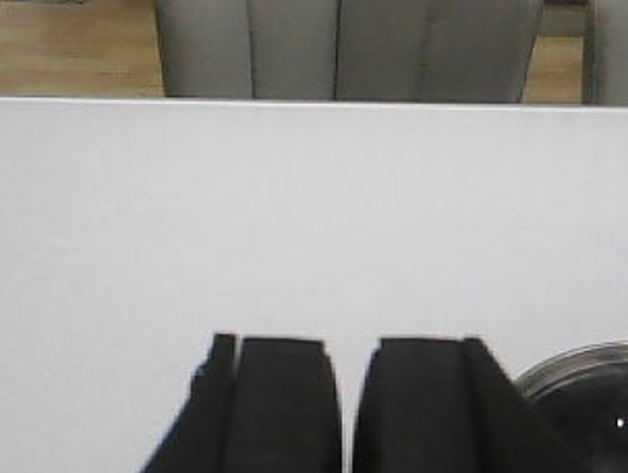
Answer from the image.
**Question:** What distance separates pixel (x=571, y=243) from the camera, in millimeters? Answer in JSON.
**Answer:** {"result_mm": 682}

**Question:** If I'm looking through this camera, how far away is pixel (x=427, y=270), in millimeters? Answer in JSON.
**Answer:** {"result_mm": 650}

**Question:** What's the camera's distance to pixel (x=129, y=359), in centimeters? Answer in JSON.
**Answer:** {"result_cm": 56.3}

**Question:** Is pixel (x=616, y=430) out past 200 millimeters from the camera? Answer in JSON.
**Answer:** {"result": true}

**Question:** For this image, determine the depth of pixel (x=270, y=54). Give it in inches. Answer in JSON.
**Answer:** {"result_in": 52.5}

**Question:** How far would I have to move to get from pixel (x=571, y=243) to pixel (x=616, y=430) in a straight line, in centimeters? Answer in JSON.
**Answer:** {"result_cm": 28.4}

